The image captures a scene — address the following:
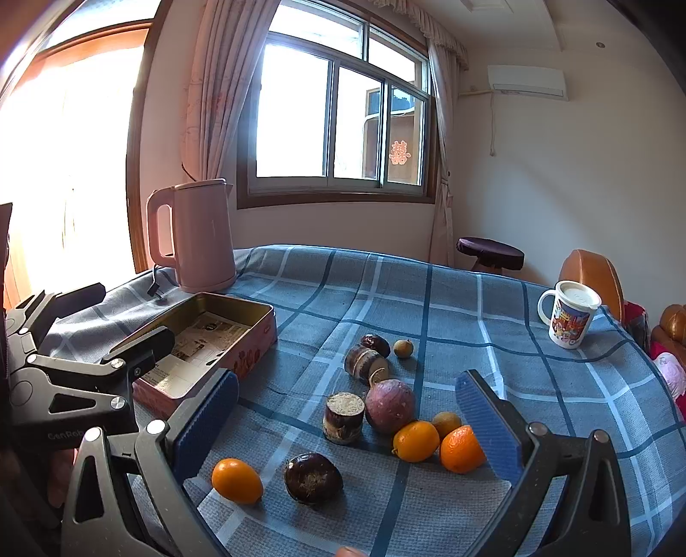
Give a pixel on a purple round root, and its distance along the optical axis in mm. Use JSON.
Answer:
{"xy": [390, 405], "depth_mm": 205}

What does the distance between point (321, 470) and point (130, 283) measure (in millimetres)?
558

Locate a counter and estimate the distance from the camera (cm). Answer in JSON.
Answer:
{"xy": [450, 300], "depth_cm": 46.7}

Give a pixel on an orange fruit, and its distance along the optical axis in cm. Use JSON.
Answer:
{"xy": [237, 480], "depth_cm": 14.1}

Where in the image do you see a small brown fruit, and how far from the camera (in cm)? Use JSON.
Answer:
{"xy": [403, 347], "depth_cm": 32.9}

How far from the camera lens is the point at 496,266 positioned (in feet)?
6.048

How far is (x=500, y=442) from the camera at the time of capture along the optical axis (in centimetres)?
6.7

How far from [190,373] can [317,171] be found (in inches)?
60.21

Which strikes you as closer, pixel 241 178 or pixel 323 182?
pixel 241 178

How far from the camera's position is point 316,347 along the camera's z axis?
13.74 inches

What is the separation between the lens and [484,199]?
2205mm

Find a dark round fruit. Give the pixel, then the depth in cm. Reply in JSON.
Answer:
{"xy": [313, 478], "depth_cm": 15.5}

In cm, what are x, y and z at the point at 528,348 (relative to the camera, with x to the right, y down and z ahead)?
(29.8, 8.8, 34.8)

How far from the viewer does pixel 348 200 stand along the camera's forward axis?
1619 millimetres

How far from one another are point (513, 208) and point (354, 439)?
2.579m

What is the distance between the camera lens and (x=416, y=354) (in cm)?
34.4

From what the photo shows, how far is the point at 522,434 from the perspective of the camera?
0.062 m

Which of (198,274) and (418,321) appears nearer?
(418,321)

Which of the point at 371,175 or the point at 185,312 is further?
the point at 371,175

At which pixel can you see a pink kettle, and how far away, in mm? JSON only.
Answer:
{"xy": [193, 236], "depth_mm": 450}

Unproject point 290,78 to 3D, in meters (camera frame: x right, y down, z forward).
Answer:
(-0.326, -1.260, 1.120)

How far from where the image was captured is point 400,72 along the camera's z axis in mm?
1681

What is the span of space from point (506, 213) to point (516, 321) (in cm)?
221.9
